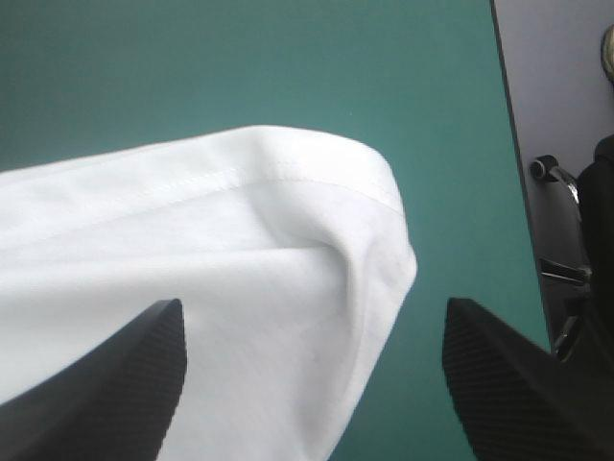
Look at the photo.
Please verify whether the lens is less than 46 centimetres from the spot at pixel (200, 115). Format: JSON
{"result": true}
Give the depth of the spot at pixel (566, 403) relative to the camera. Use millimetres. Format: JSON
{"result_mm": 73}
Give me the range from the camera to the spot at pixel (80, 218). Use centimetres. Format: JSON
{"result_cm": 19.1}
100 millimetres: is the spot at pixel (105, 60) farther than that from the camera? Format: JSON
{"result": true}
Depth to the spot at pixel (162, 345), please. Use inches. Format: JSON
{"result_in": 4.1}
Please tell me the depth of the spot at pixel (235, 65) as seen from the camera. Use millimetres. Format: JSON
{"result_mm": 215}
